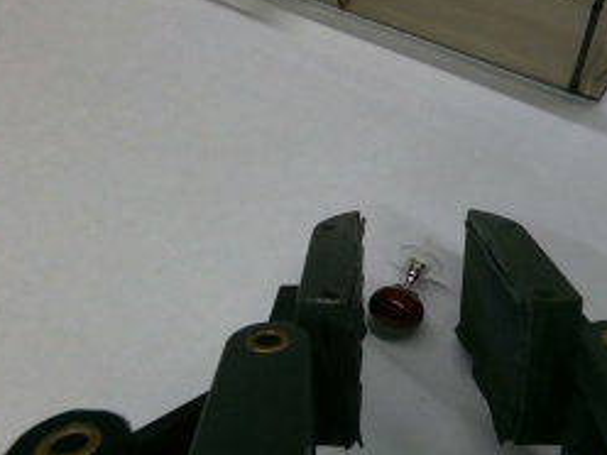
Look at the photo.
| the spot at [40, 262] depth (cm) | 14 |
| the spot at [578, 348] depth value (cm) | 6 |
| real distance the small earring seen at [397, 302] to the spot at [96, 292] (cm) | 7 |
